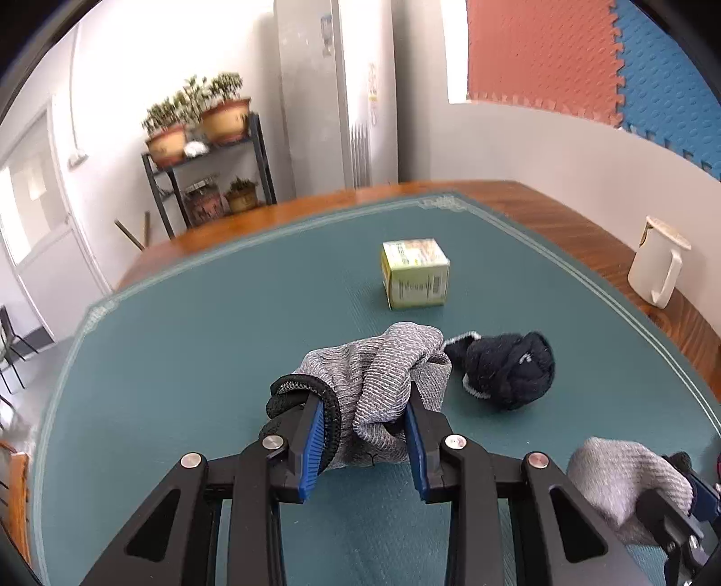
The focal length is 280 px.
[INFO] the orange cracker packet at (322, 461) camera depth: not found
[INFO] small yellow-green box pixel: (416, 274)
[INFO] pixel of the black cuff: (329, 412)
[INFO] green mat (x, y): (203, 343)
